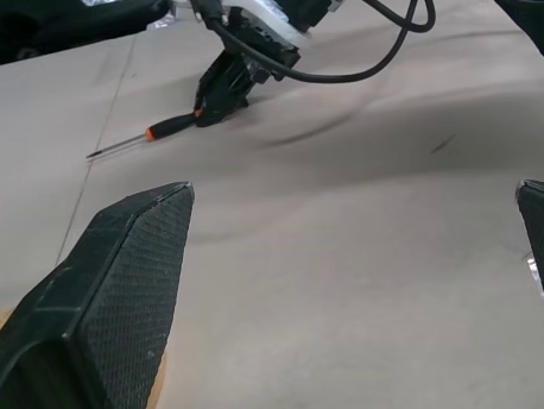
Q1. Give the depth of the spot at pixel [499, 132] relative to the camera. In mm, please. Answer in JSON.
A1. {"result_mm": 315}

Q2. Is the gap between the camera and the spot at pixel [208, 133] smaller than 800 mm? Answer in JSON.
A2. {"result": true}

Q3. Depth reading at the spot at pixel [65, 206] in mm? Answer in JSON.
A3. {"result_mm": 382}

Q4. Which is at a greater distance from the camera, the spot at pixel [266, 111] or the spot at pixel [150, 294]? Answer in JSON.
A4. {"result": "spot at pixel [266, 111]"}

